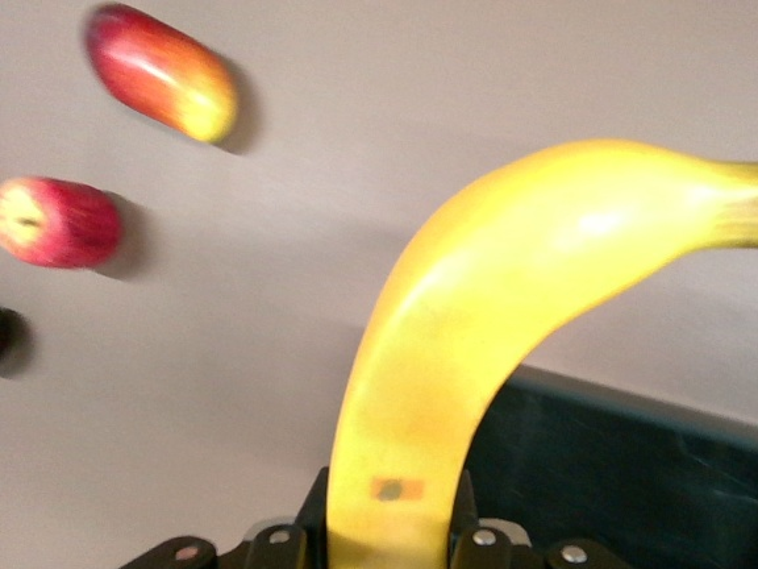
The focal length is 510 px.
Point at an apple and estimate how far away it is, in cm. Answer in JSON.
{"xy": [57, 223], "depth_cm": 35.7}
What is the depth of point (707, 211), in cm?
10.7
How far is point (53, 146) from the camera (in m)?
0.417
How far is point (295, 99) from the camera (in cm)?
38.0
